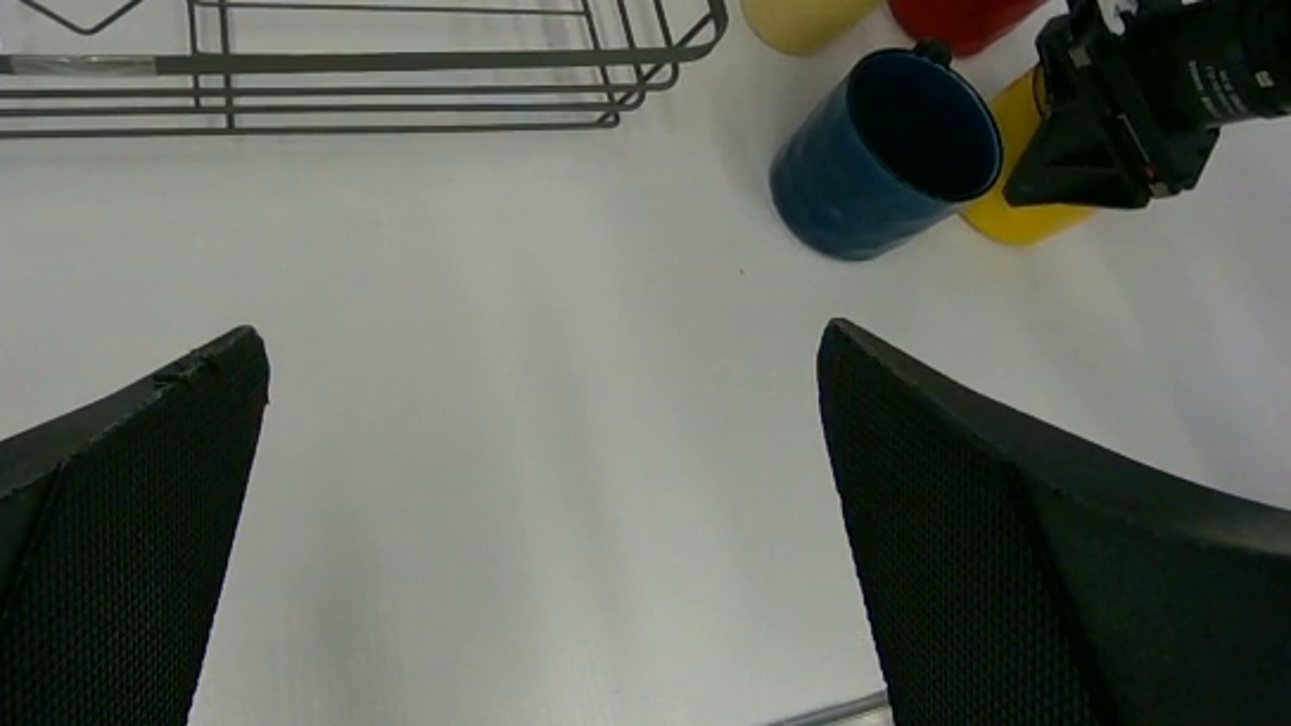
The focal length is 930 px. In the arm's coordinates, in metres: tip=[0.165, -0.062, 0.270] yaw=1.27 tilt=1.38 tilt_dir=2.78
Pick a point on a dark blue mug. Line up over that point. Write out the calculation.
Dark blue mug: pixel (907, 115)
Going straight down, the gripper lands at: (352, 570)
Error right in the image ≈ 0.268 m
Error up in the image ≈ 0.235 m
Image right, in the arm's axes = (cos(yaw), sin(yaw)) = (cos(1.27), sin(1.27)) = (0.296, 0.955)
Image up, in the arm's axes = (-sin(yaw), cos(yaw)) = (-0.955, 0.296)
Move = error right × image right + error up × image up = 0.268 × (0.296, 0.955) + 0.235 × (-0.955, 0.296) = (-0.145, 0.326) m
Goal = tip + move = (0.165, -0.062) + (-0.145, 0.326) = (0.020, 0.264) m
Distance to move = √((-0.145)² + 0.326²) = 0.357 m
Lined up before moving (within 0.02 m)? 0.357 ≥ 0.02, so no
